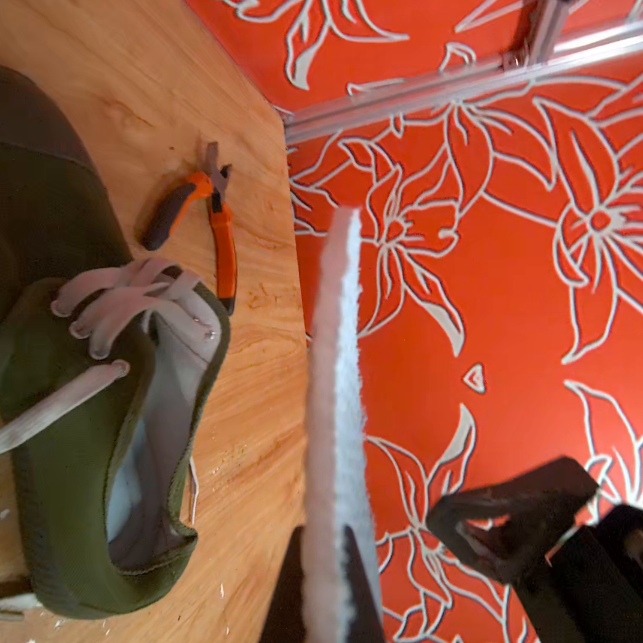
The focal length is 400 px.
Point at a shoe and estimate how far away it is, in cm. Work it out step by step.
Pixel: (5, 230)
Opposite edges: (43, 93), (89, 617)
Apparent size = sqrt((89 - 43)**2 + (617 - 93)**2) = 526 px
True size ~ 24.1 cm
Distance from the camera = focal length * true size / apparent size = 400 * 24.1 / 526 = 18.3 cm
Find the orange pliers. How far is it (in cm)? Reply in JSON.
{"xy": [205, 183], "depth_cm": 37.0}
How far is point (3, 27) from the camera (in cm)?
22.4
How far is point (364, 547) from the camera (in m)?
0.081
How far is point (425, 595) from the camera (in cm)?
66.8
